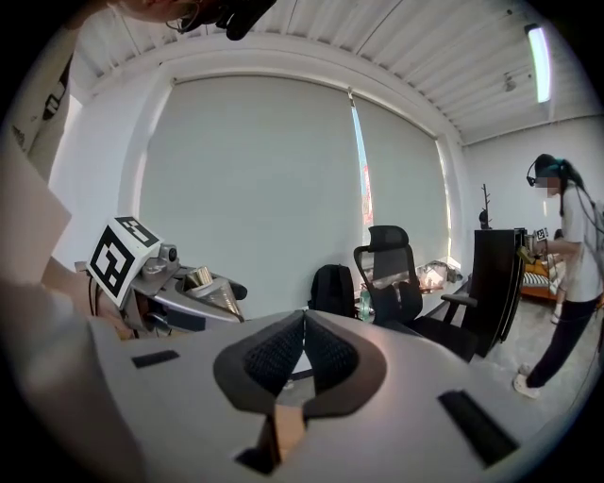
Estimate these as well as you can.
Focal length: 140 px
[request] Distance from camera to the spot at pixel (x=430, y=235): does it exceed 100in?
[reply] No.
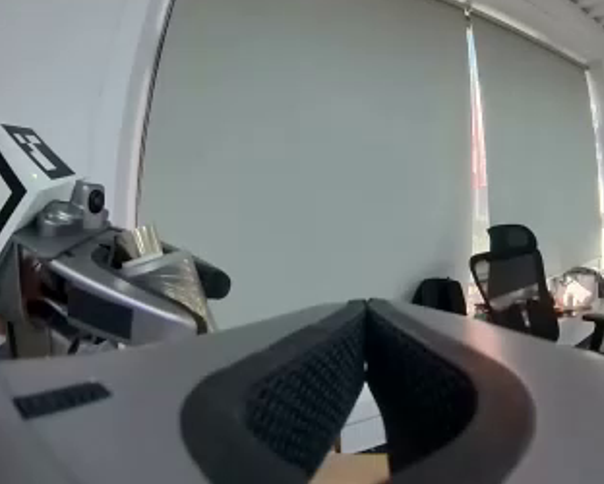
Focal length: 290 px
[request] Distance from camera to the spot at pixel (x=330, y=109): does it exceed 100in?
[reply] No.
